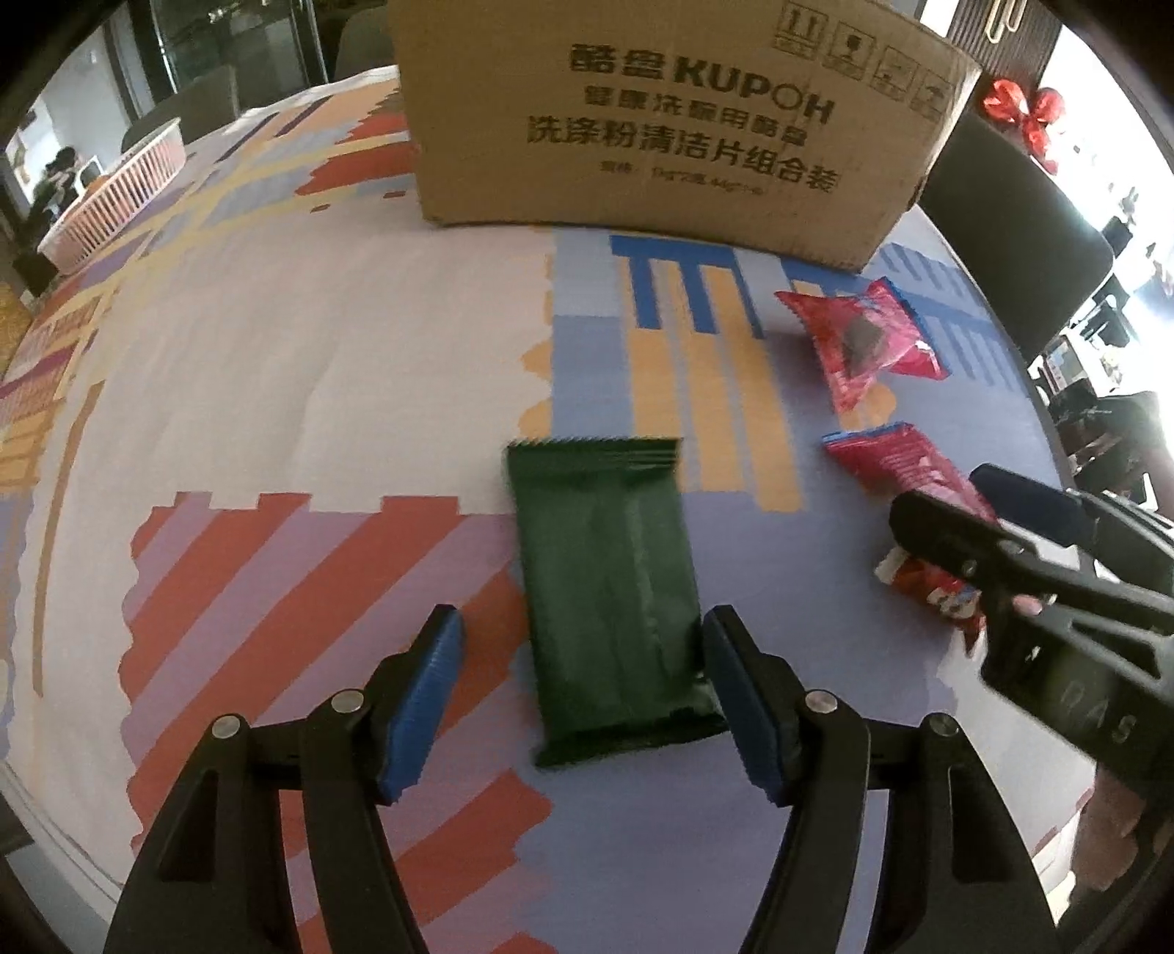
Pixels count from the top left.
If you ran np.flipud on the photo, which side would the colourful patterned cloth at (x=258, y=422) appear on, right or left?
A) left
B) right
=> A
Pushed sideways the short way to the frame's border, which border does the colourful patterned cloth at (x=258, y=422) hit, right or left?
A) right
B) left
=> B
